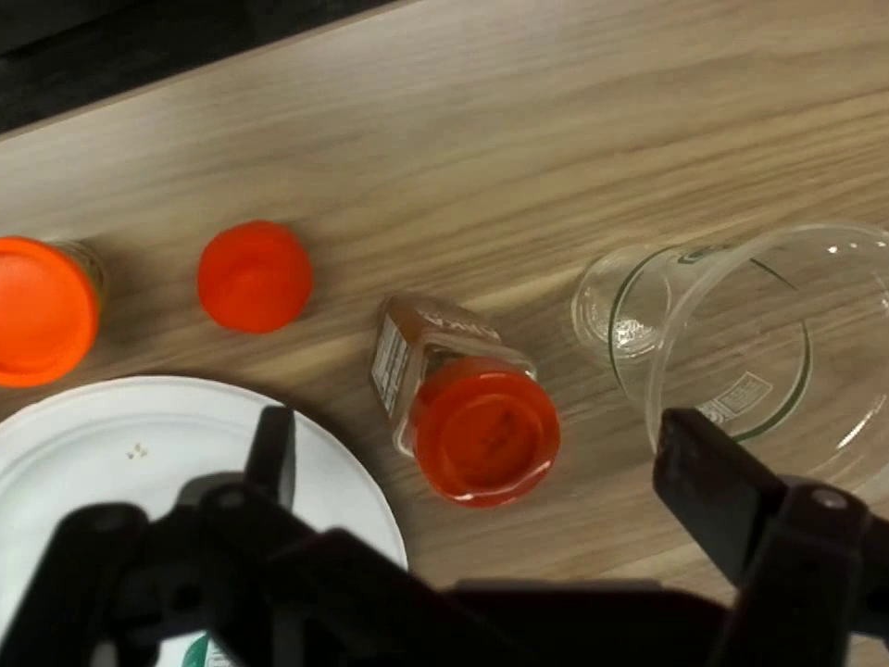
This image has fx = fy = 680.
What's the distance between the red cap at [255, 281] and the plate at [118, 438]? They're about 10.9 cm apart.
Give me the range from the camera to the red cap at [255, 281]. Its depth is about 24.1 cm.
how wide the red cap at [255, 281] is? I'd estimate 4.3 cm.
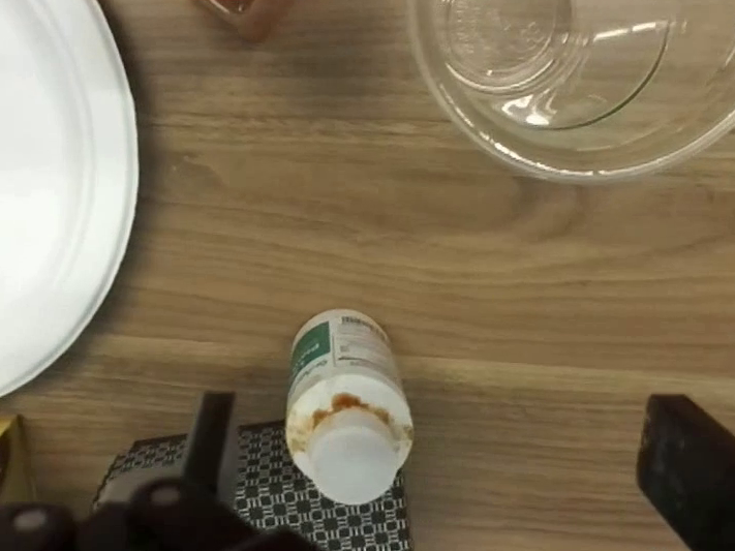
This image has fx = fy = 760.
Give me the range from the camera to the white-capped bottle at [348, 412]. Its depth is about 23.2 cm.
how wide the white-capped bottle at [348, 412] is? I'd estimate 3.9 cm.
